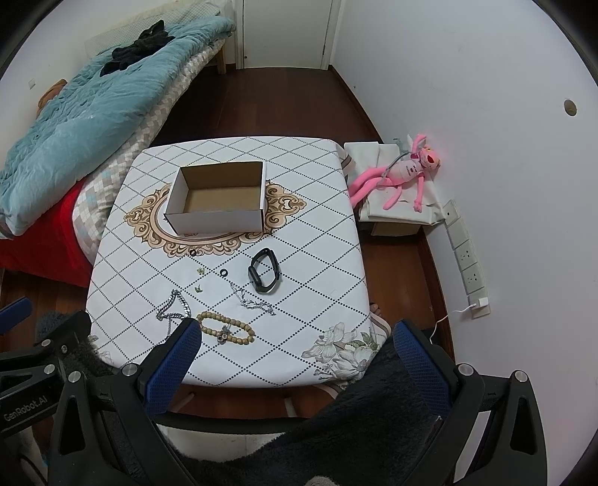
[request] Does pixel column 240, row 357 sit beyond the 10 cm mark from the camera? Answer yes or no.
[reply] Yes
[request] Depth estimate for pixel column 407, row 337, please. Give it in centimeters. Just the number.
[reply] 9.3
[request] Checking: how far is pixel column 233, row 265 from my camera right now (centimeters)? Just the number.
[reply] 39.4
[request] Which one is more distant from the lens: pixel column 319, row 77 or pixel column 185, row 257?
[reply] pixel column 319, row 77
